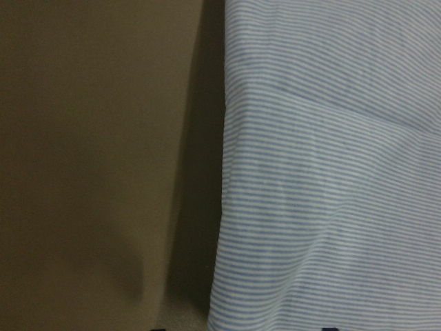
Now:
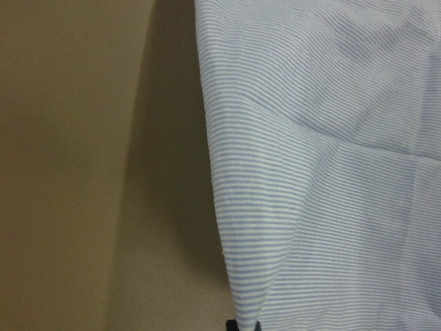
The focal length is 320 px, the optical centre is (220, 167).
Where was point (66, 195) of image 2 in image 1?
[79, 204]
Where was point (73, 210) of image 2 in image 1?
[87, 222]
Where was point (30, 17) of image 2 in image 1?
out of view
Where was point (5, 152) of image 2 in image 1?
[9, 153]
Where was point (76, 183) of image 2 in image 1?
[91, 189]
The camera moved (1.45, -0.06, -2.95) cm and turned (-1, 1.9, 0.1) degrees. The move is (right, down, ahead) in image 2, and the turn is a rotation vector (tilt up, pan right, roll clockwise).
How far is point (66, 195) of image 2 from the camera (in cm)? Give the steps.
Same point in image 1: (79, 204)
Lens distortion: small
With the camera's turn undone = (79, 204) rotated by (1, -1.9, -0.1) degrees = (66, 199)
Shift in y = 199 - 195 = 4 px, too small to triangulate
Depth by eye ≈ 18.8 cm
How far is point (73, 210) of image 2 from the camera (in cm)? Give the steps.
Same point in image 1: (87, 222)
Lens distortion: small
With the camera's turn undone = (87, 222) rotated by (1, -1.9, -0.1) degrees = (75, 217)
Shift in y = 217 - 210 = 7 px, too small to triangulate
Depth by eye ≈ 18.9 cm
